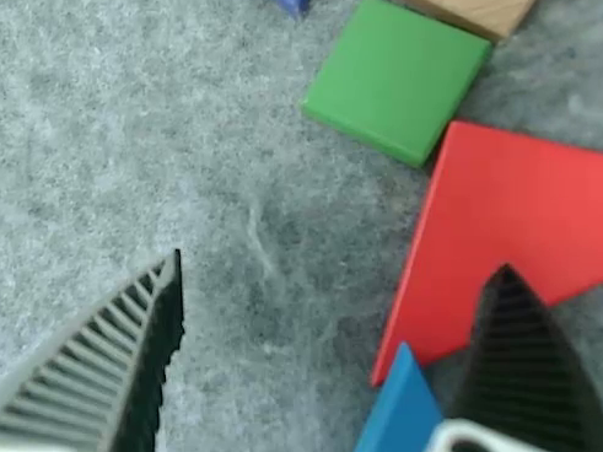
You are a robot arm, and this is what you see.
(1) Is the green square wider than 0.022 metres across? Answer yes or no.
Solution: Yes
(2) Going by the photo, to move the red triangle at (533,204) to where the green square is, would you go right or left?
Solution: Left
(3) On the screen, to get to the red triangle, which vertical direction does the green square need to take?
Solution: Down
